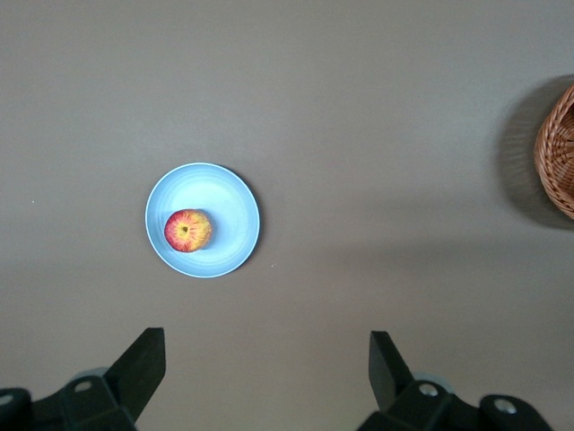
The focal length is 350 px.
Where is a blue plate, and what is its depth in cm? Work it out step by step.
Pixel: (208, 188)
Edge pixels: (202, 162), (202, 277)
Apparent size = 277 - 162 = 115 px
Actual size ~ 19.9 cm
Distance = focal length * actual size / apparent size = 350 * 19.9 / 115 = 60.6 cm
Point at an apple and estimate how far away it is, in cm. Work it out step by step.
Pixel: (188, 229)
Edge pixels: (164, 230), (212, 230)
Apparent size = 212 - 164 = 48 px
Actual size ~ 7.6 cm
Distance = focal length * actual size / apparent size = 350 * 7.6 / 48 = 55.4 cm
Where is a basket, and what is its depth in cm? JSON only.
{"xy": [554, 141], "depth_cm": 53.0}
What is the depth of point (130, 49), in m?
0.585
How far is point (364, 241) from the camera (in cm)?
60.8
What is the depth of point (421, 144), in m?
0.579
